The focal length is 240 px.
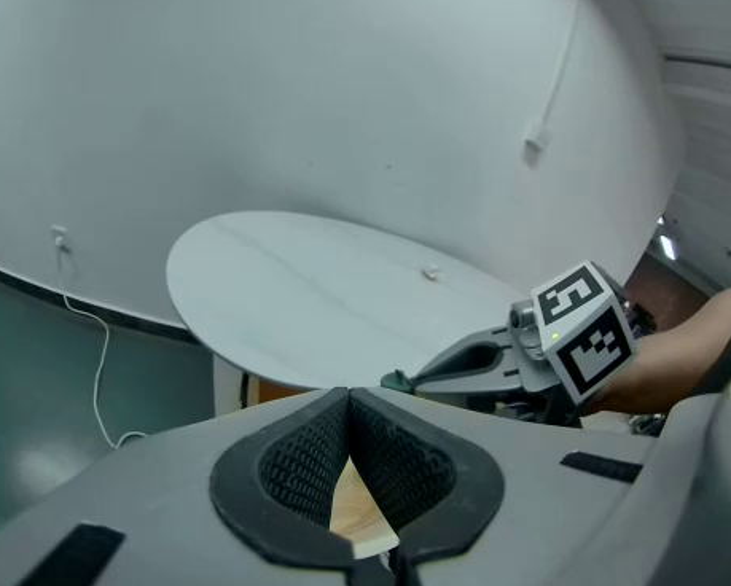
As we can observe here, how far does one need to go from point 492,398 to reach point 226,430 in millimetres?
212

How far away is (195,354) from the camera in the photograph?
95.5cm

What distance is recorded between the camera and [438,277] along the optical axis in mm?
687

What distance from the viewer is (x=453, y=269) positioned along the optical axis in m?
0.817

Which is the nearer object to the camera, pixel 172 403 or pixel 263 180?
pixel 263 180

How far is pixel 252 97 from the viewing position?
51.7 centimetres

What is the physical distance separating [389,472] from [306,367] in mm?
208

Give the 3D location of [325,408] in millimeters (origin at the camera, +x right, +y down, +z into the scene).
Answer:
(-15, 45, 88)

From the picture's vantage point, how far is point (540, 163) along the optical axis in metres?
0.819

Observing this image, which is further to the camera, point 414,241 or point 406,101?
point 414,241

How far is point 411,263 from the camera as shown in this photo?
2.299 ft

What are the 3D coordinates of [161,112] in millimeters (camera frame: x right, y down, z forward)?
(-606, -538, 457)

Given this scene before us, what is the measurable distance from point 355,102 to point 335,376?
0.736m

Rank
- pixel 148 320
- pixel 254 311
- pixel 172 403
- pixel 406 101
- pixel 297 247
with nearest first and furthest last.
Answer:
pixel 254 311 < pixel 297 247 < pixel 406 101 < pixel 172 403 < pixel 148 320

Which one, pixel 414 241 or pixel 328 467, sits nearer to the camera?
pixel 328 467

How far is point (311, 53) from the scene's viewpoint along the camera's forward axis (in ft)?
1.576

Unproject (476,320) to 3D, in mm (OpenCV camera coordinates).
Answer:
(269, 70, 563)

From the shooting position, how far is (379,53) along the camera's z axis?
1.689 ft

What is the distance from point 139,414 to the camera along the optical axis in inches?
25.45

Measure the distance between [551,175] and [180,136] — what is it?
1439mm

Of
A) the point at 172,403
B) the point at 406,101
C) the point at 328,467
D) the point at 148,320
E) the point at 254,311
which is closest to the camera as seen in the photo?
the point at 328,467

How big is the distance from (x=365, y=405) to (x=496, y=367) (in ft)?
0.530

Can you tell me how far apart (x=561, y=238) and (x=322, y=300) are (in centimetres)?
133.9
